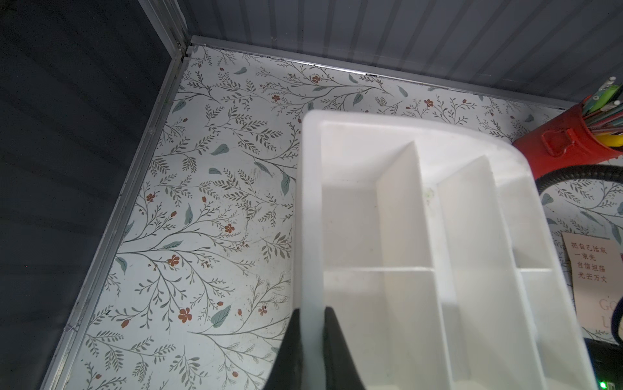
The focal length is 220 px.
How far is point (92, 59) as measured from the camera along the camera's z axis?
32.0 cm

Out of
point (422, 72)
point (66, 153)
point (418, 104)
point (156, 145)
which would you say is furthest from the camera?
point (422, 72)

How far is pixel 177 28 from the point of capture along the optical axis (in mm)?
456

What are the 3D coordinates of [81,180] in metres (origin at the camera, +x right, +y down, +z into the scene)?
(-0.347, -0.021, 0.329)

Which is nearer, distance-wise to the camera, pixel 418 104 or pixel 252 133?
pixel 252 133

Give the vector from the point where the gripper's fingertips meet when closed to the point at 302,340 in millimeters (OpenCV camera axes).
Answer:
(-3, 1, -13)

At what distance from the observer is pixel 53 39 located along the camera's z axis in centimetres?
27.1

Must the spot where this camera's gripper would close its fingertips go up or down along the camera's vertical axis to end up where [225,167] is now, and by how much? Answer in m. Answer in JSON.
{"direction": "up", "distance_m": 0.096}

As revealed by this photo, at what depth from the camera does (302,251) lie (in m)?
0.099

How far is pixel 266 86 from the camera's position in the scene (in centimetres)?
43.7

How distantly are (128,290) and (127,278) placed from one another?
1.6cm

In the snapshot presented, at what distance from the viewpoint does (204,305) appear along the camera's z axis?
0.322m

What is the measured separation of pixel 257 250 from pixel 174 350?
16.6 centimetres

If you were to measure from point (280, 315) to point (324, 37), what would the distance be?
0.497 m

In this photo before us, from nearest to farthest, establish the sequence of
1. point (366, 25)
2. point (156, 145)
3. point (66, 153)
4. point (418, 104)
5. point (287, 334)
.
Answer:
point (287, 334) → point (66, 153) → point (156, 145) → point (366, 25) → point (418, 104)

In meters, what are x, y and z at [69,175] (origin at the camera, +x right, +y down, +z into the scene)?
(-0.346, -0.026, 0.311)

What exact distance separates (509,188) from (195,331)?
1.298 ft

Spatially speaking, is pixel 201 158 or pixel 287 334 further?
pixel 201 158

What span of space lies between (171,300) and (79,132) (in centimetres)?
26.6

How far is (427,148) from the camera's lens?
0.517 ft

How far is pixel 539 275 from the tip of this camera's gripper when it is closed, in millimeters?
168

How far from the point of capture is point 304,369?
7.9 cm

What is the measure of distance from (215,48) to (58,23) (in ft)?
0.771

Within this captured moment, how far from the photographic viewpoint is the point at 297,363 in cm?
6.7

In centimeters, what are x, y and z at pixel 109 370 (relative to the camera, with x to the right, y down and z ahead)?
(-27.1, 22.1, 29.3)

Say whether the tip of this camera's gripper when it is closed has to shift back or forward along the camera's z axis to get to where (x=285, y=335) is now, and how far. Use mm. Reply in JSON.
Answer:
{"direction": "back", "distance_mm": 18}
